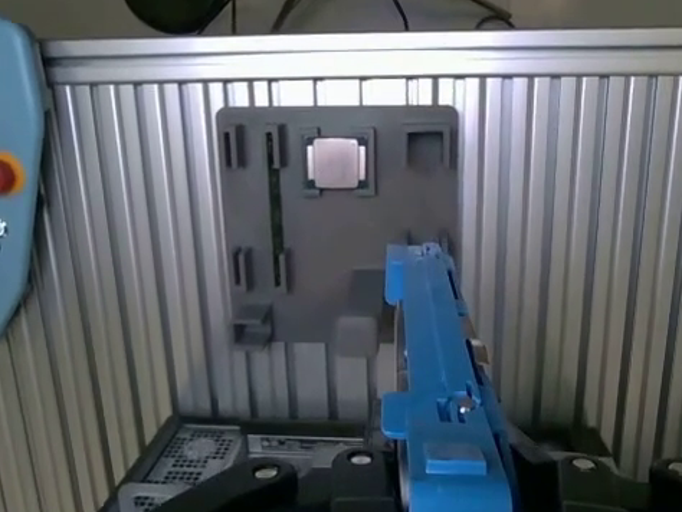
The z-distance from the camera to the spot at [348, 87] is 19 inches.
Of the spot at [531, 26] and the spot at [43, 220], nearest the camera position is the spot at [43, 220].
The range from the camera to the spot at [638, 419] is 21 inches.
